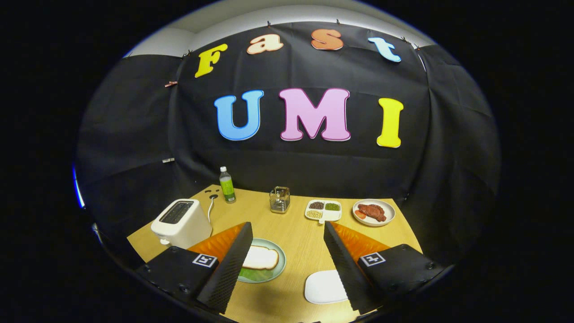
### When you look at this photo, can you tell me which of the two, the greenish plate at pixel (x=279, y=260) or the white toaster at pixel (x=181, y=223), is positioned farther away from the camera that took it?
greenish plate

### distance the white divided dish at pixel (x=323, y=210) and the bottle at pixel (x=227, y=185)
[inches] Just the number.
18.5

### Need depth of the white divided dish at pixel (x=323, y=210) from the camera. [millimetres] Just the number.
596

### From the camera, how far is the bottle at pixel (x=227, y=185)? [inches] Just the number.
26.1

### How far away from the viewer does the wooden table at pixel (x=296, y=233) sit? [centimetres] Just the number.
48.4

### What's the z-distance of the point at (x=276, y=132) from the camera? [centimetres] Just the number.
73.2

